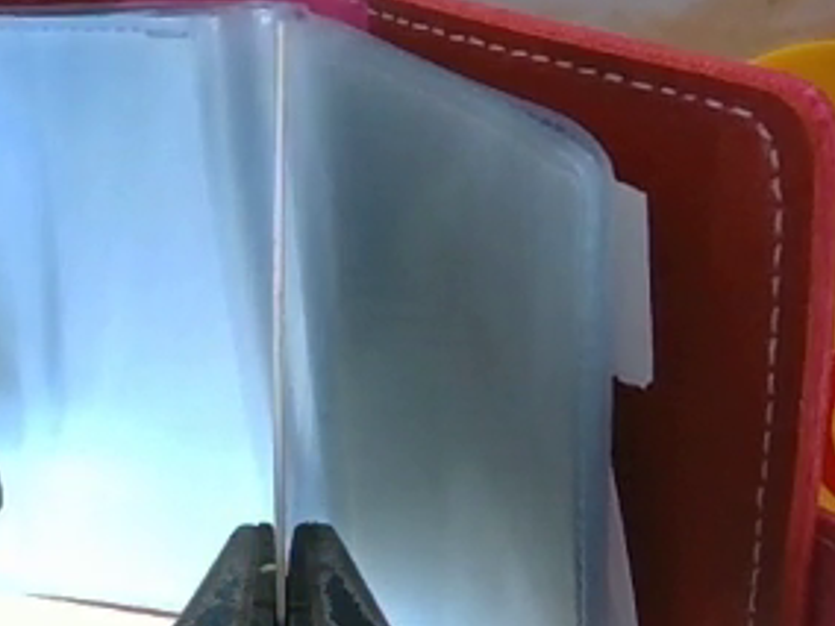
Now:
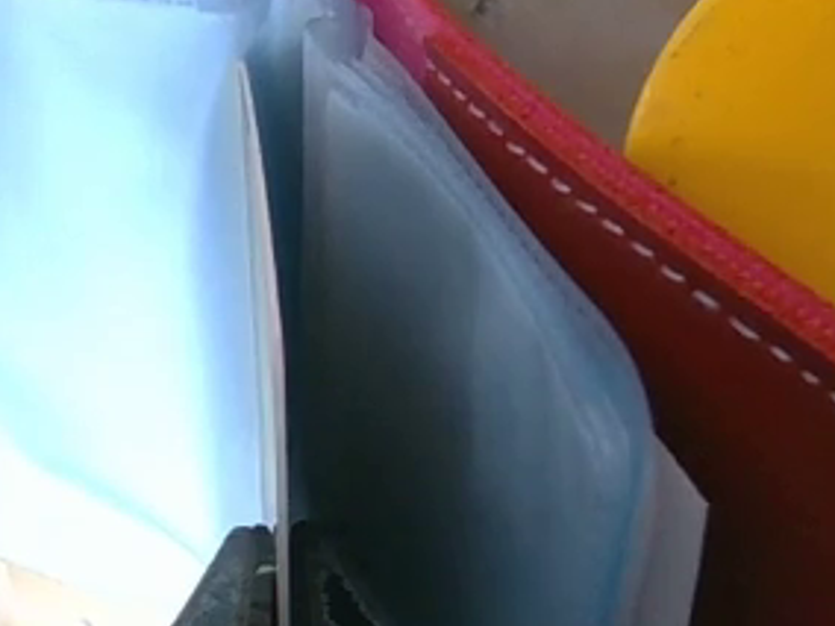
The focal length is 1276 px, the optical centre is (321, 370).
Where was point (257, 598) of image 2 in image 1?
on the gripper
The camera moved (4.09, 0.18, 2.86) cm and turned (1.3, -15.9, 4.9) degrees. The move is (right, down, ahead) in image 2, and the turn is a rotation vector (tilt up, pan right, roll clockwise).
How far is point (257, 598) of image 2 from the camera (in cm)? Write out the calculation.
In image 1: it moves with the camera, so can't triangulate
Depth ≈ 11.5 cm
